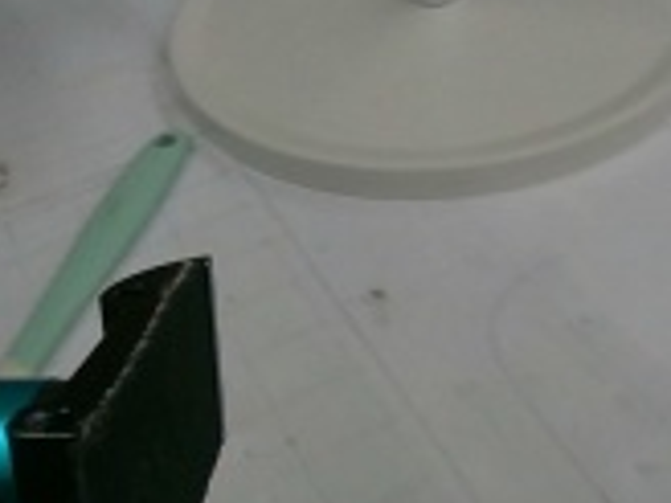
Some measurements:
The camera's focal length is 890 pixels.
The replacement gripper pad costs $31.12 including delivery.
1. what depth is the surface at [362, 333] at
~244 mm
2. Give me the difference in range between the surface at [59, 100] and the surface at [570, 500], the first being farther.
~161 mm
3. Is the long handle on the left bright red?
No, it's pale green.
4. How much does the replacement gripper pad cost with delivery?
$31.12
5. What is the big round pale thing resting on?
A whitish, marked surface.
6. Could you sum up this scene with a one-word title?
Workspace
